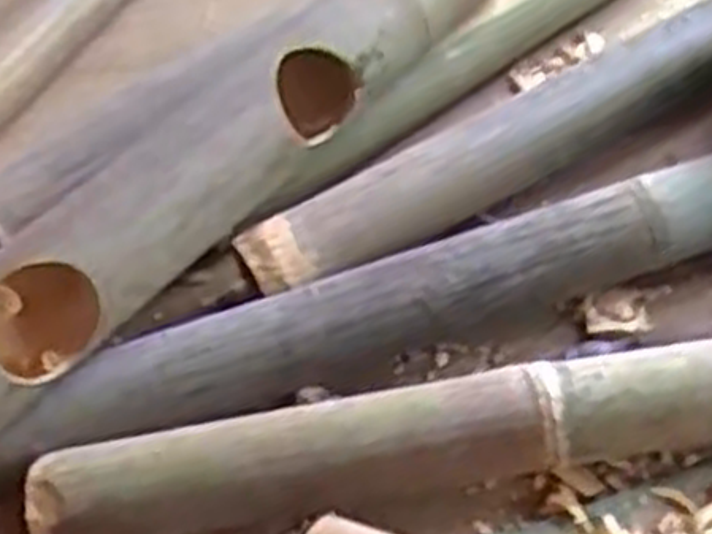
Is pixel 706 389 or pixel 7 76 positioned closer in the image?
pixel 706 389

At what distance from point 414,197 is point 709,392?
22.6 centimetres

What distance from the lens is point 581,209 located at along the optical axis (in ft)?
2.414

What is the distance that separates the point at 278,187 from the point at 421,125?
0.148 m

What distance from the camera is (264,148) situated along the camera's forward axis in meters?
0.722

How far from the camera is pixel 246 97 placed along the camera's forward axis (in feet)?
2.396

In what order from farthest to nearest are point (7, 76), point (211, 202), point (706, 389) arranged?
point (7, 76) → point (211, 202) → point (706, 389)

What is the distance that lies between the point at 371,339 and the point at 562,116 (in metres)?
0.201

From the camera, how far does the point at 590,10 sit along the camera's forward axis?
2.914 feet

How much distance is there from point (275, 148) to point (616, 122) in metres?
0.236

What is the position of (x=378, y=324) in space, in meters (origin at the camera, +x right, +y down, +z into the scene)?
(0.013, 0.033, 0.716)

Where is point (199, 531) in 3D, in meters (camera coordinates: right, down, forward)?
(-0.086, 0.147, 0.693)

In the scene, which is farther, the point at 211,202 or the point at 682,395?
the point at 211,202

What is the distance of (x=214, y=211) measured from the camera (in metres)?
0.722

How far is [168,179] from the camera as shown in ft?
2.290

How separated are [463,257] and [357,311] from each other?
72mm

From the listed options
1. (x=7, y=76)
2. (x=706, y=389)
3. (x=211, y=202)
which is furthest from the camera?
(x=7, y=76)

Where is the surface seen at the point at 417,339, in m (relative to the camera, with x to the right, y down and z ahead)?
(0.037, 0.044, 0.735)

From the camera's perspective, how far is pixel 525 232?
2.420 ft

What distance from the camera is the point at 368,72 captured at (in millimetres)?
767

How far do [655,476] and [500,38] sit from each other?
1.109 ft

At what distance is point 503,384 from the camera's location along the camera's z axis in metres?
0.666
